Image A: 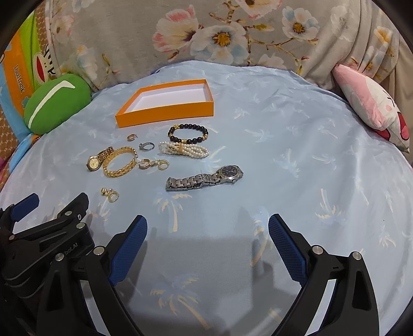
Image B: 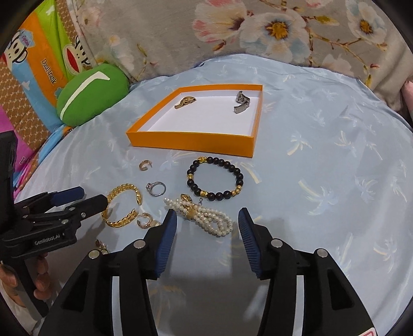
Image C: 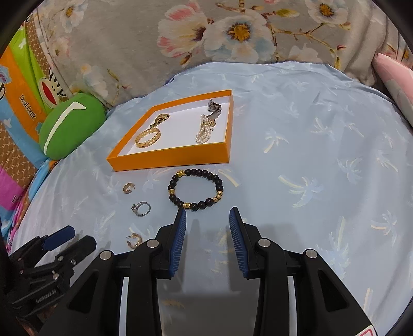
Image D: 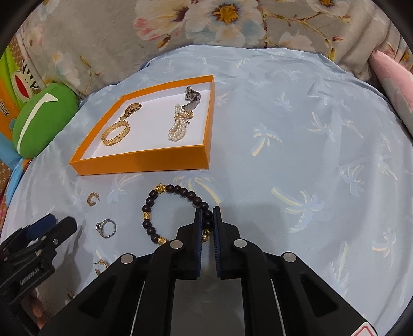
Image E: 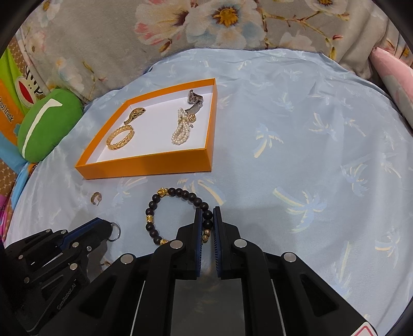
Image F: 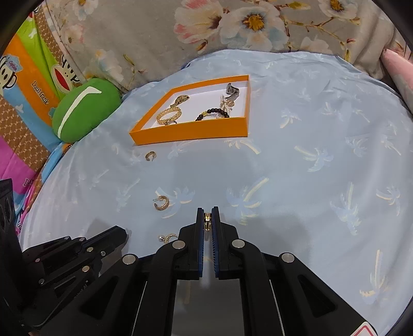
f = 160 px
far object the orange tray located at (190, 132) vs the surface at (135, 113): the surface at (135, 113)
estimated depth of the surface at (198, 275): 7 centimetres
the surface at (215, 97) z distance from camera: 33 centimetres
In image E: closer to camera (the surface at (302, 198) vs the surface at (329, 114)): the surface at (302, 198)
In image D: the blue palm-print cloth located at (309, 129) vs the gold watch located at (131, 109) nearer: the blue palm-print cloth
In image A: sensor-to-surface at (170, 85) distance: 42 centimetres
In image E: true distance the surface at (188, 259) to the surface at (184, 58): 46 centimetres
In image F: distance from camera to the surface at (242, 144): 21 centimetres
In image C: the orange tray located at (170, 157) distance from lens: 21 centimetres
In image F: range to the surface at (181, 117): 31 centimetres
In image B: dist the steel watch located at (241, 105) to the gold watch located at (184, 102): 14 centimetres
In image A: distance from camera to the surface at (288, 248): 8 centimetres
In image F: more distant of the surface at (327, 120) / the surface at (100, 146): the surface at (100, 146)
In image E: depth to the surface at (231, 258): 7 centimetres
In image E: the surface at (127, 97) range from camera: 37 centimetres
